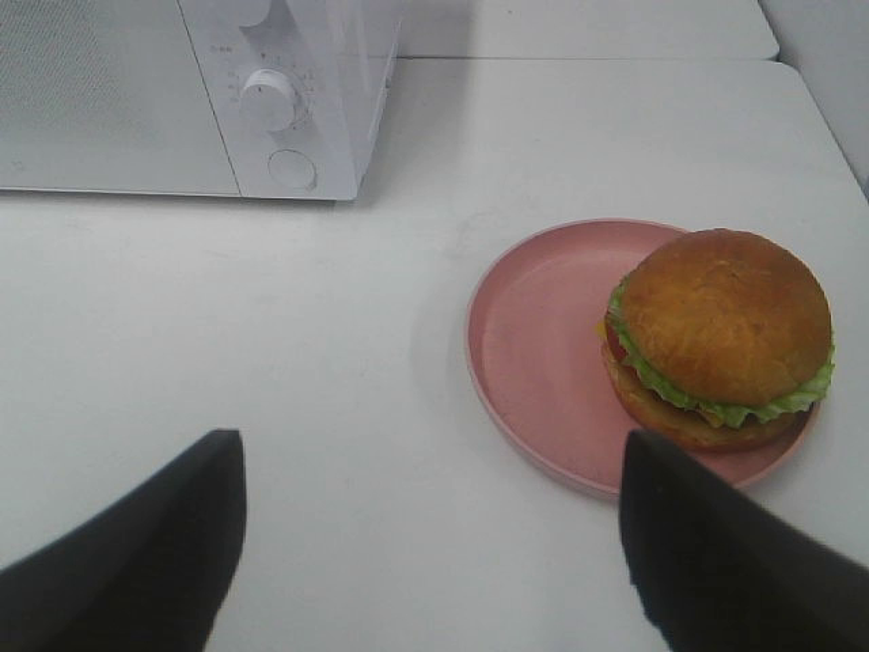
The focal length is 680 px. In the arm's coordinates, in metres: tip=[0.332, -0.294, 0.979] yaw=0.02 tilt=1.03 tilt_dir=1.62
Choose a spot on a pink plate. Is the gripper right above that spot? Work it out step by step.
Pink plate: pixel (543, 340)
Going straight down, the gripper lands: below the image
Gap right in the image ~ 0.067 m
Gap up in the image ~ 0.200 m
Image right, in the arm's axes = (cos(yaw), sin(yaw)) = (cos(0.02), sin(0.02)) = (1.000, 0.020)
Image up, in the arm's axes = (-sin(yaw), cos(yaw)) = (-0.020, 1.000)
Move = gap right * image right + gap up * image up = 0.067 * (1.000, 0.020) + 0.200 * (-0.020, 1.000) = (0.063, 0.201) m
Target = tip + move = (0.332, -0.294) + (0.063, 0.201) = (0.395, -0.093) m
Length of the move = sqrt(0.063**2 + 0.201**2) = 0.211 m
Lined up (within 0.02 m)? 0.211 >= 0.02, so no
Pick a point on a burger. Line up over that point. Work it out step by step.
Burger: pixel (721, 334)
Going straight down, the gripper lands: below the image
Gap right in the image ~ 0.136 m
Gap up in the image ~ 0.138 m
Image right, in the arm's axes = (cos(yaw), sin(yaw)) = (cos(0.02), sin(0.02)) = (1.000, 0.020)
Image up, in the arm's axes = (-sin(yaw), cos(yaw)) = (-0.020, 1.000)
Move = gap right * image right + gap up * image up = 0.136 * (1.000, 0.020) + 0.138 * (-0.020, 1.000) = (0.133, 0.141) m
Target = tip + move = (0.332, -0.294) + (0.133, 0.141) = (0.465, -0.153) m
Length of the move = sqrt(0.133**2 + 0.141**2) = 0.194 m
Lined up before the move (within 0.02 m)? 0.194 >= 0.02, so no
